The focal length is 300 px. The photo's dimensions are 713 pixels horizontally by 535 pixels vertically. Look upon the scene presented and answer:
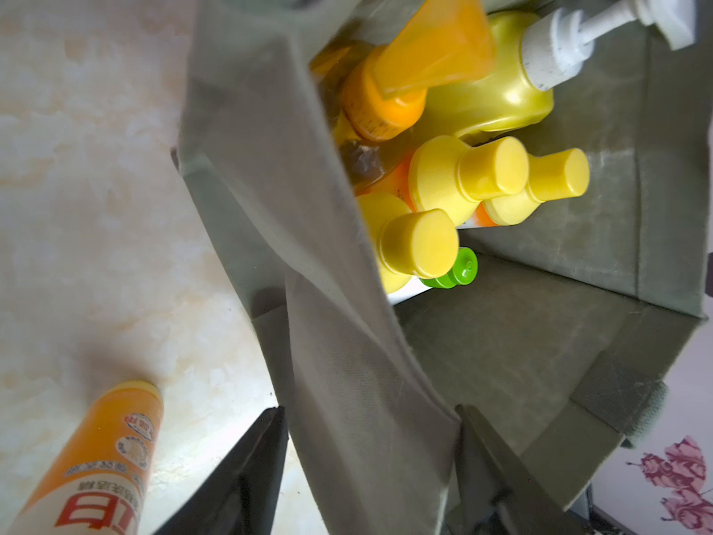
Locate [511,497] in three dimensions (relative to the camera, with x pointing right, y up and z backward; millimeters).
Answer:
(32, -44, -61)

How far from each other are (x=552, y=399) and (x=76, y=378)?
0.370 metres

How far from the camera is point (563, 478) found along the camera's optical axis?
164mm

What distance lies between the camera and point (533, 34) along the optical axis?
160 mm

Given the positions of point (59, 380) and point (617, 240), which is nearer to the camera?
point (617, 240)

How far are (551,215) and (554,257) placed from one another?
1.20 inches

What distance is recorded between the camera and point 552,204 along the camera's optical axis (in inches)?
8.56

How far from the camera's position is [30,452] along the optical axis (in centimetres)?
25.3

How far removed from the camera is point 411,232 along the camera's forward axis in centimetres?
12.2

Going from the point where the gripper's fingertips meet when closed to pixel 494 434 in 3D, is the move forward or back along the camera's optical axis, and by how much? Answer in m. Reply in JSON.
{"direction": "back", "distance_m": 0.018}

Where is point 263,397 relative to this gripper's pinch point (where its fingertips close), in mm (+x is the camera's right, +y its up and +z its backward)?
(-105, -85, -239)

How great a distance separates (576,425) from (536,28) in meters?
0.218

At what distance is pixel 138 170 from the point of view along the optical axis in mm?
271

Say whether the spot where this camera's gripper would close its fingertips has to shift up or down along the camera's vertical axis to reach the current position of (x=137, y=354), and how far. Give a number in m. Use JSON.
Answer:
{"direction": "down", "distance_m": 0.026}

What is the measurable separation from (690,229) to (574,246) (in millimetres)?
63

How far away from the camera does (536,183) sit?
18.5cm

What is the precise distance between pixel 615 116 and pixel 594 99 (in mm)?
16

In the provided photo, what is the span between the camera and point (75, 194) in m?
0.253

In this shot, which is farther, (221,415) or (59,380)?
(221,415)

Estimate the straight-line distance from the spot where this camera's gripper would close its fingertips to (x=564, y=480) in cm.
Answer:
14.3

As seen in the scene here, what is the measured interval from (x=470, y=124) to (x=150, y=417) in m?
0.308

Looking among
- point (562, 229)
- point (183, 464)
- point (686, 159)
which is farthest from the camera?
point (183, 464)

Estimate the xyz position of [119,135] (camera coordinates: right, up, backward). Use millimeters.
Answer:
(-205, 108, -263)

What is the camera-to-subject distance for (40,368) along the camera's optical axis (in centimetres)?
25.2

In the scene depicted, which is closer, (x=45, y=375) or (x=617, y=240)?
(x=617, y=240)

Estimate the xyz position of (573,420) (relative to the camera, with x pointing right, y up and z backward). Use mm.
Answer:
(134, -87, -181)

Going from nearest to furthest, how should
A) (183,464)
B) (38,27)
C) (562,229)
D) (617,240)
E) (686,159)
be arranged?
(686,159) < (617,240) < (562,229) < (38,27) < (183,464)
